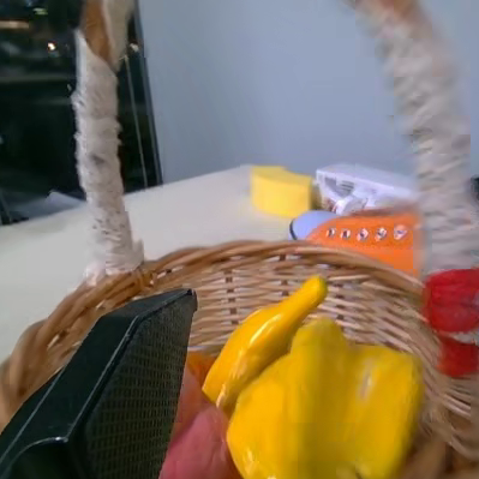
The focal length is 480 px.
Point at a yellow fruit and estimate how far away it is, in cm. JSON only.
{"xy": [324, 426], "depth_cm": 15.5}
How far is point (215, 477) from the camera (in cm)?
17.0
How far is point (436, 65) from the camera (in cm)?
12.6
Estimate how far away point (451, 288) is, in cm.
13.7
